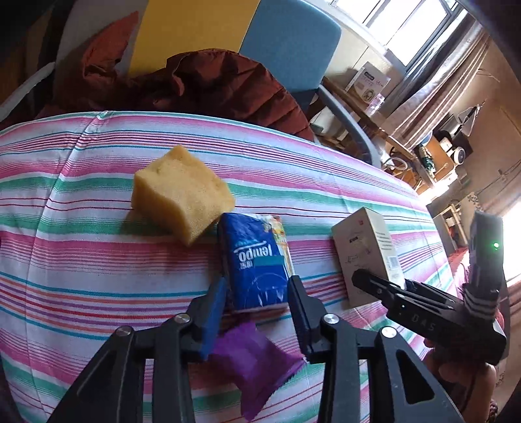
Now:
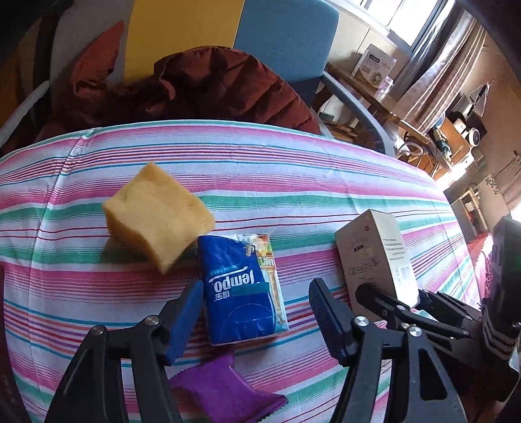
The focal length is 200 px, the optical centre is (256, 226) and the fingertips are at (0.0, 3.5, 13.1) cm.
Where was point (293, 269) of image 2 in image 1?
[297, 252]
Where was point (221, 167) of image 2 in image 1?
[234, 160]
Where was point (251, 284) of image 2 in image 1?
[269, 256]
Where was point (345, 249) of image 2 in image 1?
[341, 240]
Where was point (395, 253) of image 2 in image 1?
[385, 245]
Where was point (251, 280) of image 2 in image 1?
[269, 253]
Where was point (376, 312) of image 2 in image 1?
[371, 293]
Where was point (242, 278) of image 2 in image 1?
[262, 250]
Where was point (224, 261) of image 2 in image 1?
[246, 235]
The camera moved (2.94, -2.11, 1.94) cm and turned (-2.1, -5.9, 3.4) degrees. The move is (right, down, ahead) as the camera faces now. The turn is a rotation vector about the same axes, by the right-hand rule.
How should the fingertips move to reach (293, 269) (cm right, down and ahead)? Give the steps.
Same point in image 1: (297, 252)
Lens distortion: small
With the camera's turn undone = (297, 252) rotated by (2.1, 5.9, -3.4) degrees = (320, 242)
Shift in x = 320 − 293 = 27 px
Pixels from centre = 320 − 256 = 64 px
Depth = (focal length × move right − pixels from centre × move ahead) / shift = (200 × 2.94 − 64 × 1.94) / 27 = (588 − 124.16) / 27 = 463.84 / 27 = 17.2 cm
Right of the camera ≈ 3.3 cm
Down from the camera ≈ 3.8 cm
Offset = (right, down, depth) − fingertips = (3.3, 3.8, 17.2) − (0.0, 3.5, 13.1) = (3.3, 0.3, 4.1) cm
If I closed now, would that point be between the fingertips? no
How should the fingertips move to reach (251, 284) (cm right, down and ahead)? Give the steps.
Same point in image 1: (269, 256)
Lens distortion: small
With the camera's turn undone = (269, 256) rotated by (2.1, 5.9, -3.4) degrees = (291, 247)
Shift in x = 291 − 251 = 40 px
Pixels from centre = 291 − 256 = 35 px
Depth = (focal length × move right − pixels from centre × move ahead) / shift = (200 × 2.94 − 35 × 1.94) / 40 = (588 − 67.9) / 40 = 520.1 / 40 = 13.0 cm
Right of the camera = (x − centre x) × depth / focal length = (251 − 256) × 13.0 / 200 = -0.3 cm
Down from the camera = (y − centre y) × depth / focal length = (284 − 226) × 13.0 / 200 = 3.8 cm
Offset = (right, down, depth) − fingertips = (-0.3, 3.8, 13.0) − (0.0, 3.5, 13.1) = (-0.3, 0.3, -0.1) cm
If I closed now, would that point be between the fingertips? yes
